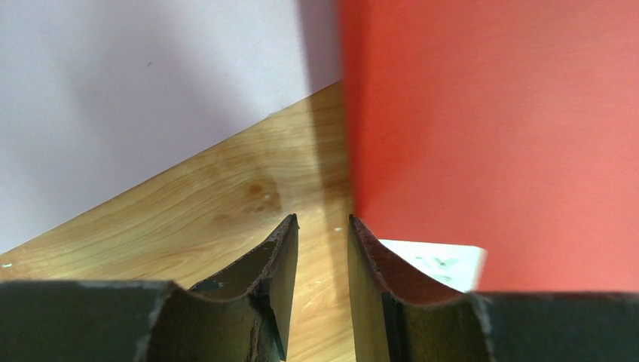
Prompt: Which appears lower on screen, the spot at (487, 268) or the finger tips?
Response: In the image, the spot at (487, 268) appears lower than the finger tips.

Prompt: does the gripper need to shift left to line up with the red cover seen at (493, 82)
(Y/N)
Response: N

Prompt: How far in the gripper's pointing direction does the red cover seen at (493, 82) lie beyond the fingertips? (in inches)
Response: 1.9 inches from the fingertips.

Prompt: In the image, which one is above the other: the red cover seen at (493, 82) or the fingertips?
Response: The red cover seen at (493, 82) appears above the fingertips in the image.

